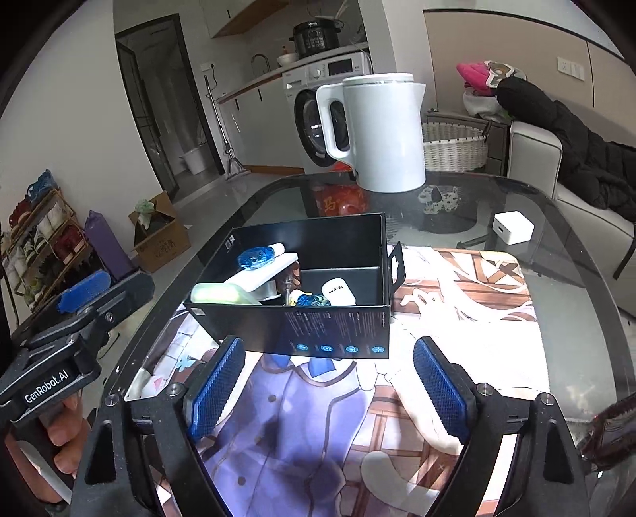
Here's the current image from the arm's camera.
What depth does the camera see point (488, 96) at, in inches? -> 27.6
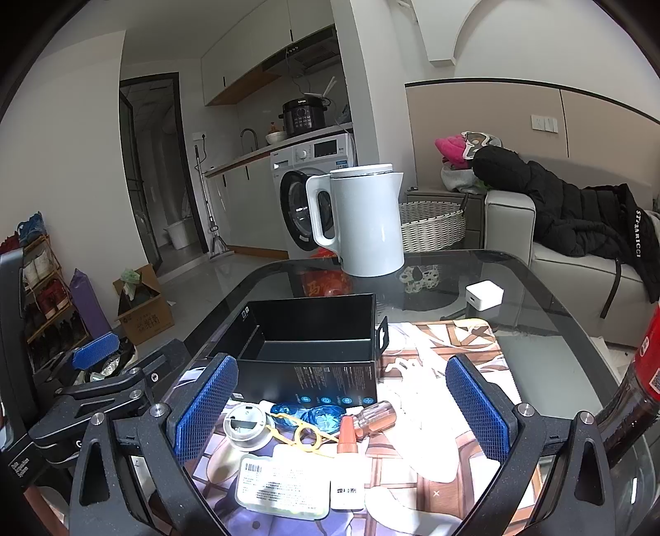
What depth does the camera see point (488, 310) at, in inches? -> 13.9
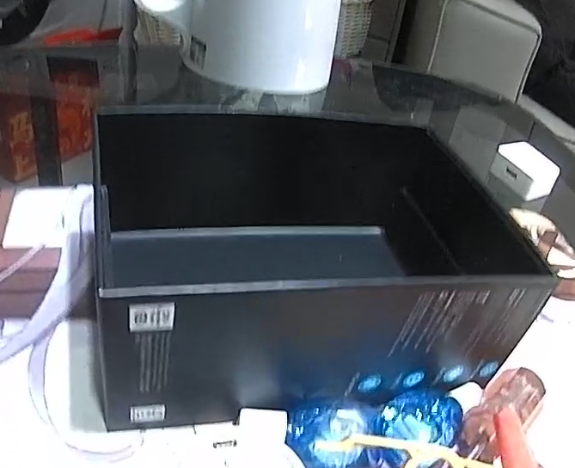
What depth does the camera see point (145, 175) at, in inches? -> 9.5
